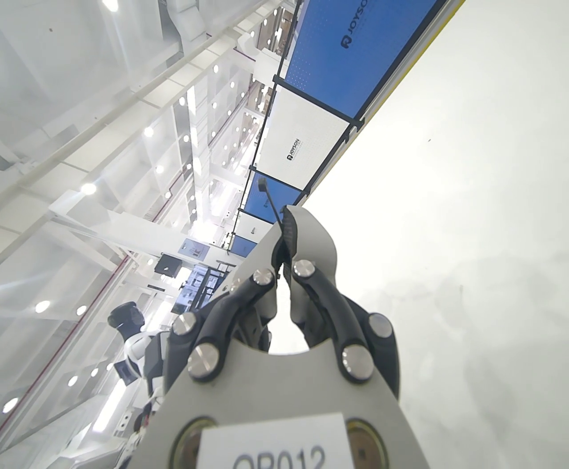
Identify the one closer to the camera: the spot at pixel <309, 84> or the spot at pixel <286, 171>. Format: JSON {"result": "spot at pixel <309, 84>"}
What is the distance between the camera and the spot at pixel <509, 376>, in meters? Format: JSON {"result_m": 0.10}
What's the z-distance of the spot at pixel <324, 88> from the camera, in meters? Format: JSON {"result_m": 2.02}
Ranking the spot at pixel <471, 181> and the spot at pixel <68, 264> by distance from the camera, which comes out farther? Format: JSON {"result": "spot at pixel <68, 264>"}
What is the distance between the camera and the spot at pixel <393, 20>, in meters? Format: JSON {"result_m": 1.53}
